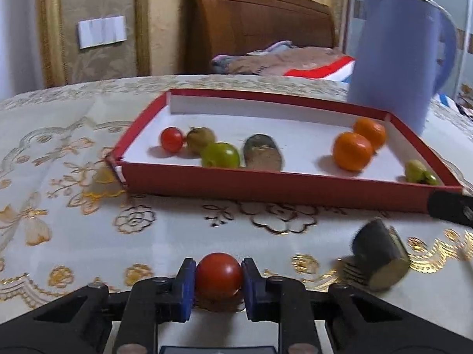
Query: Which is farther out, the red cherry tomato at pixel (218, 275) or the embroidered tablecloth at pixel (25, 209)? Tell me briefly.
Result: The embroidered tablecloth is the more distant one.
Query: From this photo, how wide is the small red tomato at pixel (170, 138) in centimeters? Tell me briefly.
Result: Roughly 2.6 centimeters.
Query: The small red tomato at pixel (170, 138) is how far from the camera in centimeters? Tell me briefly.
Result: 28.2 centimeters.
Query: So which is further, the red tray at pixel (259, 189) or the wooden headboard at pixel (252, 22)? Tell me briefly.
Result: The wooden headboard lies farther out.
Query: How much distance separates the camera from the green tomato at pixel (220, 155) in centimeters? Tell me briefly.
Result: That's 24.1 centimeters.
